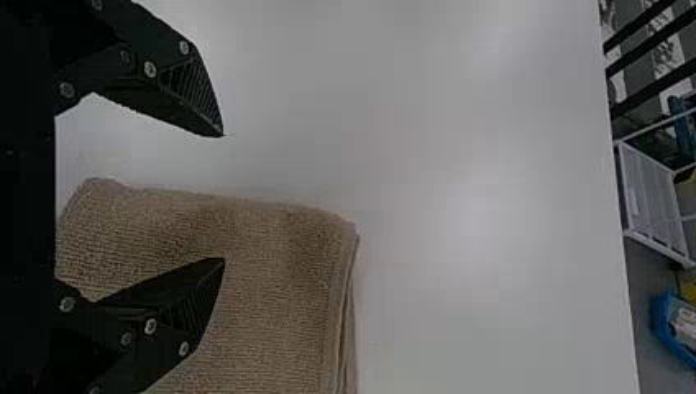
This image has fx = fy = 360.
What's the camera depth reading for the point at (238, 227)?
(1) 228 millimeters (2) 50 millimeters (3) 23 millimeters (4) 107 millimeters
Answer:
1
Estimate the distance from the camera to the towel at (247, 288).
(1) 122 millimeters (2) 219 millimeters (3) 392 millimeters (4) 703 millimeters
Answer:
2
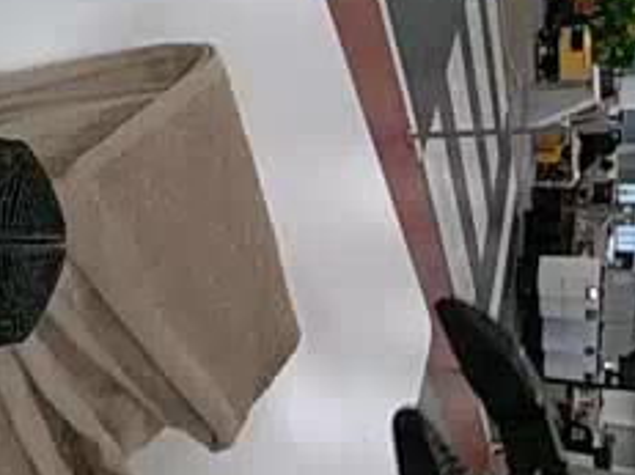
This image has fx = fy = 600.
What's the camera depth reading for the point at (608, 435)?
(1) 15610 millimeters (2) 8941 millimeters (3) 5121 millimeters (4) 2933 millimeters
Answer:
2
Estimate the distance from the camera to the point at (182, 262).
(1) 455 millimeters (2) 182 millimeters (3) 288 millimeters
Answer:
3
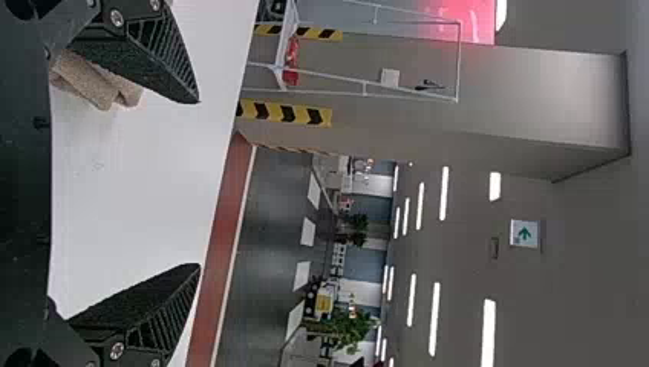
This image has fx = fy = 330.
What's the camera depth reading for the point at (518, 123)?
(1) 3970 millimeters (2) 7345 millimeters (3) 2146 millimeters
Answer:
3
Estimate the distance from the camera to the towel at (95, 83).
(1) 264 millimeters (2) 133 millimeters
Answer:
1
